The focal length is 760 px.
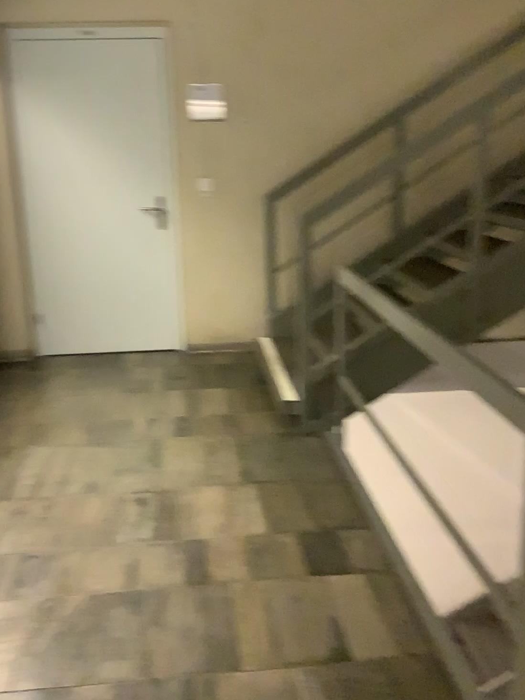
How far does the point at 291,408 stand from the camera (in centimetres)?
421

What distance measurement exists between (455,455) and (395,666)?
725mm

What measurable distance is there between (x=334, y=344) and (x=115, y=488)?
1.74 meters

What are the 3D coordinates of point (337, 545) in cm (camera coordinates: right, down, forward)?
(28, 73, 289)

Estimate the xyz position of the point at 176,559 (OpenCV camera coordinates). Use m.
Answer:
(-0.31, 0.77, 2.81)

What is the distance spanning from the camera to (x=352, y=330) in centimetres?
471

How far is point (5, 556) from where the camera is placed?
2841 millimetres

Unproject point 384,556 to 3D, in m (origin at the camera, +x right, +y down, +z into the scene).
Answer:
(0.45, 0.75, 2.82)

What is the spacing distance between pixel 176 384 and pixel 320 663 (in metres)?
2.73

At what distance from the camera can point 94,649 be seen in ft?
7.61

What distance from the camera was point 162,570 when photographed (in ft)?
9.00

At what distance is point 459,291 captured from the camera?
3.92 m

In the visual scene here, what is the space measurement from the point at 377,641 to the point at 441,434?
2.56 ft

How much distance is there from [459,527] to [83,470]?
1.87 meters

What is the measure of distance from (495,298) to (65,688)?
106 inches

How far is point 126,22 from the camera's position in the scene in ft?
15.5

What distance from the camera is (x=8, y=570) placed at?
274cm

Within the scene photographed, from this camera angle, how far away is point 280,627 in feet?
7.92
